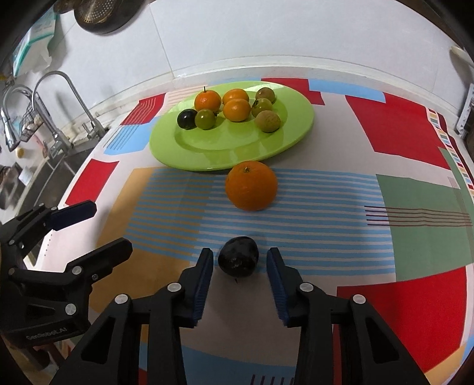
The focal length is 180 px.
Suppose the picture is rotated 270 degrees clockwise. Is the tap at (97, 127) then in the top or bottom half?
bottom
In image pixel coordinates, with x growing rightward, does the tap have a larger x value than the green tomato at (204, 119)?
no
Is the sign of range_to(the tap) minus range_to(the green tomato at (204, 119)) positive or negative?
positive
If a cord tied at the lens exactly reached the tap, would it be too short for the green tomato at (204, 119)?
no
